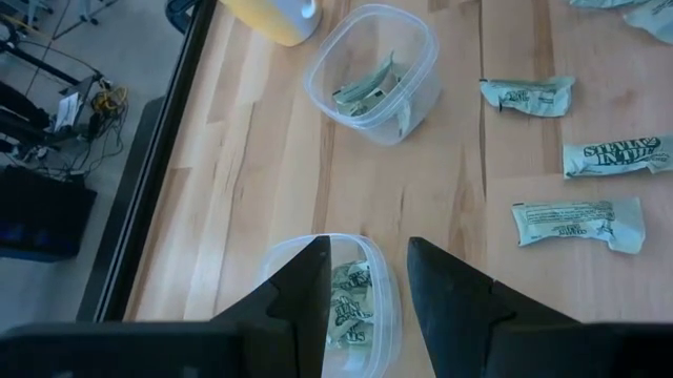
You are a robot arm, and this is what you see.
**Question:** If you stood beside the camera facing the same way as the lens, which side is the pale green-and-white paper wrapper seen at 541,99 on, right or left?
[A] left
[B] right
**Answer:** B

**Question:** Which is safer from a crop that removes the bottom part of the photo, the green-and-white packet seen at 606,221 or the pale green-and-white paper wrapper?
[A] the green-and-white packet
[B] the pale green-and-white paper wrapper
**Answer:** B

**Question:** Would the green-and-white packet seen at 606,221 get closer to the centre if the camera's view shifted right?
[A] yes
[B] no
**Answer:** A

